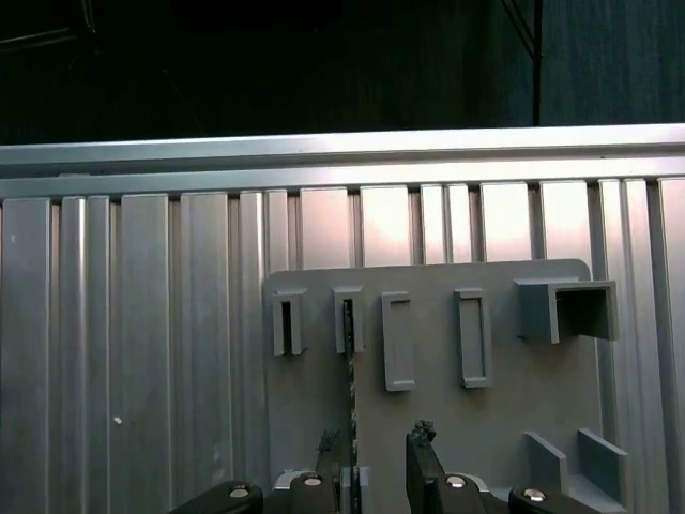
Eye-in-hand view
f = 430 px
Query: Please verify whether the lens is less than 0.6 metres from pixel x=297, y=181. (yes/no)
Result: yes
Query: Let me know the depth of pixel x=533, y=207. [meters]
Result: 0.280 metres
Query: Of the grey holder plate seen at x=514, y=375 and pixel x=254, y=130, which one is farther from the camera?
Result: pixel x=254, y=130
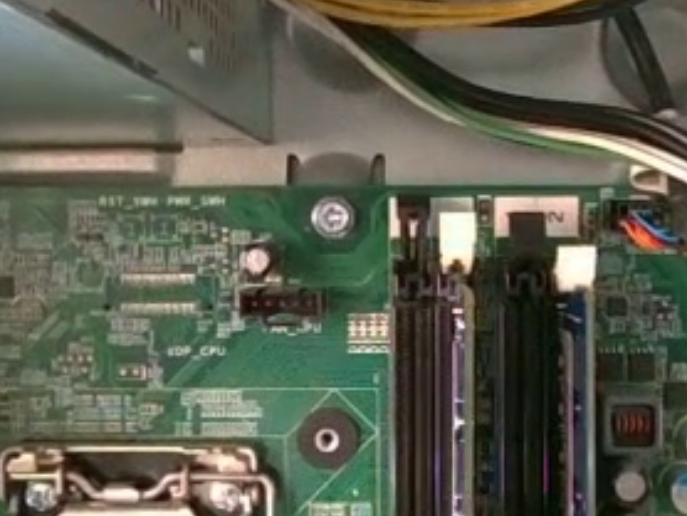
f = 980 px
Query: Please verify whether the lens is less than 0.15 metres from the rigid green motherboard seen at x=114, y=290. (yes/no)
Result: no
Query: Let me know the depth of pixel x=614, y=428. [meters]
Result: 0.182 metres
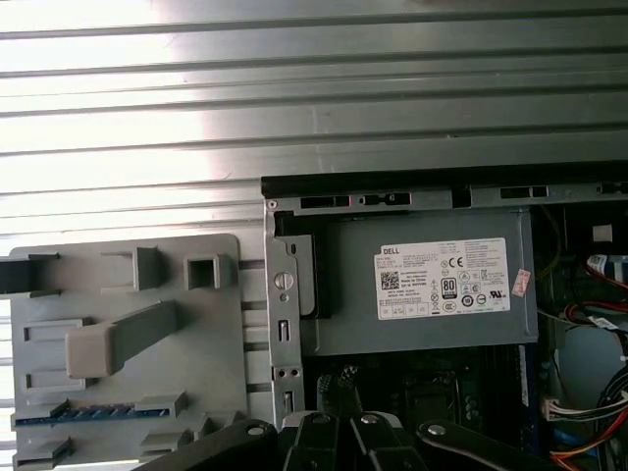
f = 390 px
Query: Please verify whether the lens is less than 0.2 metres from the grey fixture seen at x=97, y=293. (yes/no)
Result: no
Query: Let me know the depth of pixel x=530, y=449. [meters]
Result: 0.339 metres
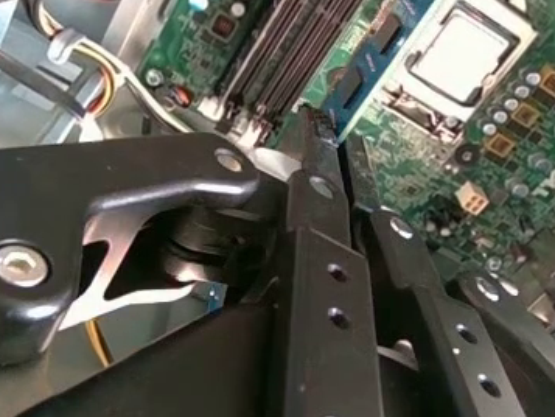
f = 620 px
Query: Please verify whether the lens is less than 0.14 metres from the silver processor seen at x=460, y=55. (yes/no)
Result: no
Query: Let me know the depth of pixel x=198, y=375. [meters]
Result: 0.077 metres
